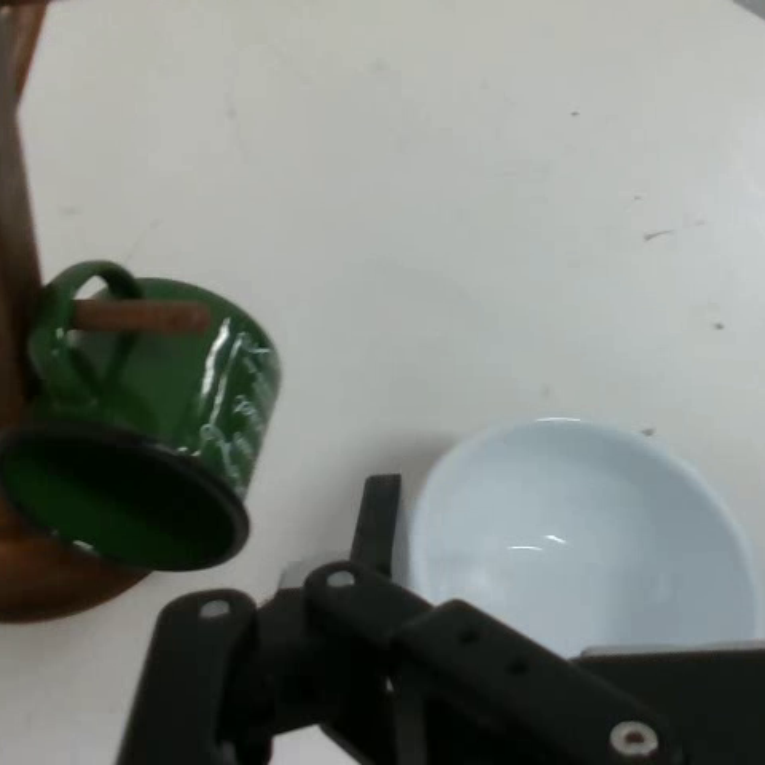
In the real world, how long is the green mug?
about 113 mm

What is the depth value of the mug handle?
about 300 mm

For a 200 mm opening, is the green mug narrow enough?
yes

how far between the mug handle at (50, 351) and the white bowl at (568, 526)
about 236 mm

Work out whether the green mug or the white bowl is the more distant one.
the white bowl

